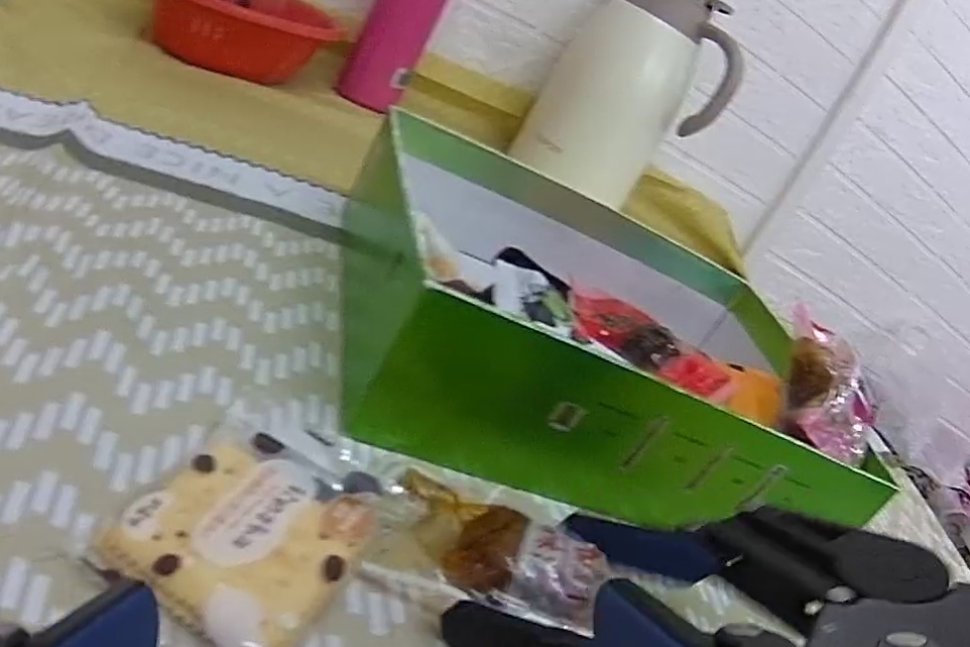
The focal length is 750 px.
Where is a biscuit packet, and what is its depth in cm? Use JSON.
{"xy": [246, 543], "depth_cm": 19.9}
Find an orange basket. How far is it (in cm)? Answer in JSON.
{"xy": [263, 41], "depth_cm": 53.5}
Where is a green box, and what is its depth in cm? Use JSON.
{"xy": [459, 384], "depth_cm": 26.5}
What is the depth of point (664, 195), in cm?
82.9
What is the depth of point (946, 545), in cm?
51.4
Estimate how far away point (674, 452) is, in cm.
29.2
